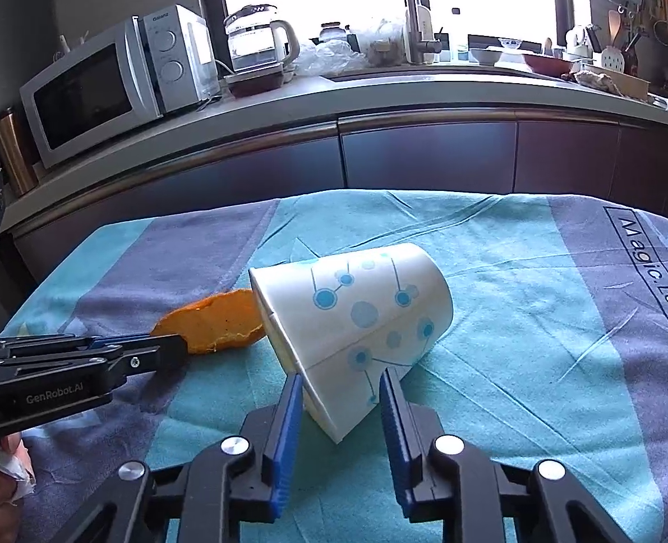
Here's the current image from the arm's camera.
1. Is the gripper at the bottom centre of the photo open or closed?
Open, with its jaws apart.
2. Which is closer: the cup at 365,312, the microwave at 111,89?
The cup
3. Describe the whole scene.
A white paper cup with blue dots lies tipped on a blue and purple cloth, with a gripper in front of it and another gripper on the left by an orange piece that looks like peel. Behind the cloth, a curved kitchen counter holds a microwave, a glass jug and assorted kitchen items in front of a bright window.
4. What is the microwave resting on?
The microwave is on the kitchen counter.
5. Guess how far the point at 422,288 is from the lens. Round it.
Approx. 15cm
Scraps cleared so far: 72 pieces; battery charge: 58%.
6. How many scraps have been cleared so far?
So far, 72 pieces have been cleared.
